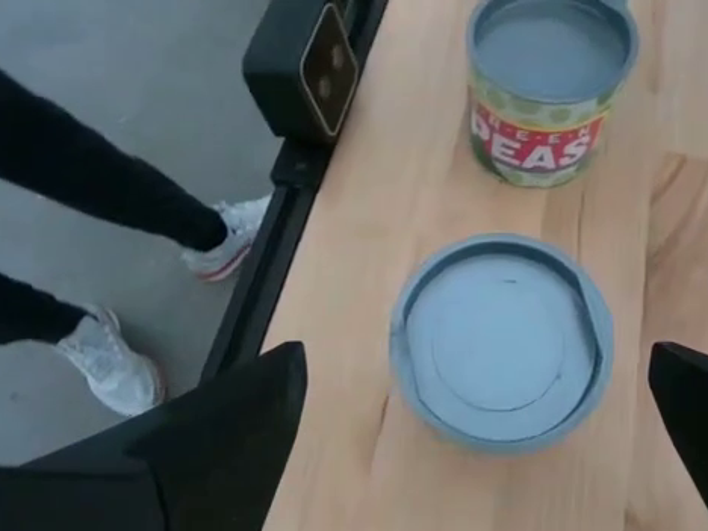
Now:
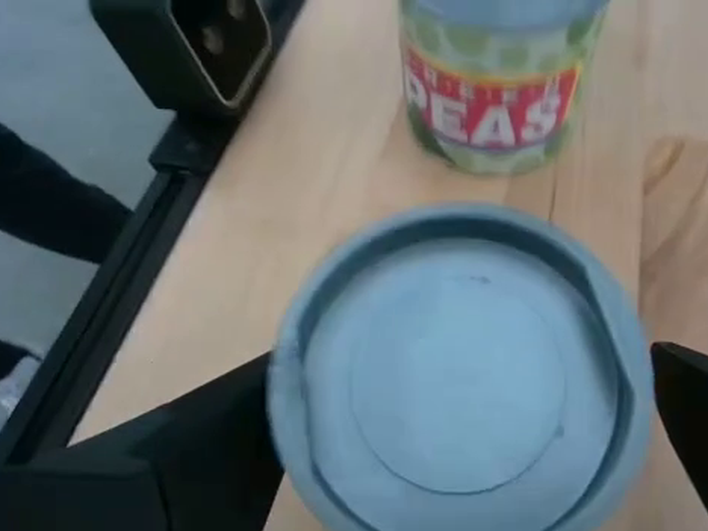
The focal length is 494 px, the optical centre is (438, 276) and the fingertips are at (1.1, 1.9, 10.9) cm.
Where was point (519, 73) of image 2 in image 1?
[562, 125]
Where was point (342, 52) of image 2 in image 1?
[411, 79]
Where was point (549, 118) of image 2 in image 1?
[581, 149]
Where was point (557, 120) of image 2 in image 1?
[587, 149]
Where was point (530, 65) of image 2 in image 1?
[570, 120]
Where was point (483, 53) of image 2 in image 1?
[537, 113]
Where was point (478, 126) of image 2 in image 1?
[528, 157]
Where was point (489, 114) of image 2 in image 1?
[537, 150]
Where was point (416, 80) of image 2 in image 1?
[482, 123]
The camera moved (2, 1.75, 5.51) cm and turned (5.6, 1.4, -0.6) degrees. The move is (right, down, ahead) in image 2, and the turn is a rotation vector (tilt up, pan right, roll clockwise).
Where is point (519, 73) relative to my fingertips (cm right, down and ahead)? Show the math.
Same point in image 1: (562, 125)
Lens distortion: small
With the camera's turn undone = (562, 125) rotated by (-5.6, -1.4, 0.6) degrees = (548, 178)
Disparity in y = 178 − 73 = 105 px
Pixels from centre = 178 − 276 = -98 px
Depth = (focal length × move down − pixels from centre × move ahead) / disparity = (494 × 1.75 − (-98) × 5.51) / 105 = (864.5 − (-539.98)) / 105 = 1404.48 / 105 = 13.4 cm
Right of the camera = (x − centre x) × depth / focal length = (519 − 438) × 13.4 / 494 = 2.2 cm
Down from the camera = (y − centre y) × depth / focal length = (73 − 276) × 13.4 / 494 = -5.5 cm
Offset = (right, down, depth) − fingertips = (2.2, -5.5, 13.4) − (1.1, 1.9, 10.9) = (1.1, -7.4, 2.5) cm
Between the fingers? no
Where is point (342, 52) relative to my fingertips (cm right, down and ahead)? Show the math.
Same point in image 1: (411, 79)
Lens distortion: small
With the camera's turn undone = (411, 79) rotated by (-5.6, -1.4, 0.6) degrees = (402, 132)
Disparity in y = 132 − 52 = 80 px
Pixels from centre = 132 − 276 = -144 px
Depth = (focal length × move down − pixels from centre × move ahead) / disparity = (494 × 1.75 − (-144) × 5.51) / 80 = (864.5 − (-793.44)) / 80 = 1657.94 / 80 = 20.7 cm
Right of the camera = (x − centre x) × depth / focal length = (342 − 438) × 20.7 / 494 = -4.0 cm
Down from the camera = (y − centre y) × depth / focal length = (52 − 276) × 20.7 / 494 = -9.4 cm
Offset = (right, down, depth) − fingertips = (-4.0, -9.4, 20.7) − (1.1, 1.9, 10.9) = (-5.1, -11.3, 9.8) cm
Between the fingers? no
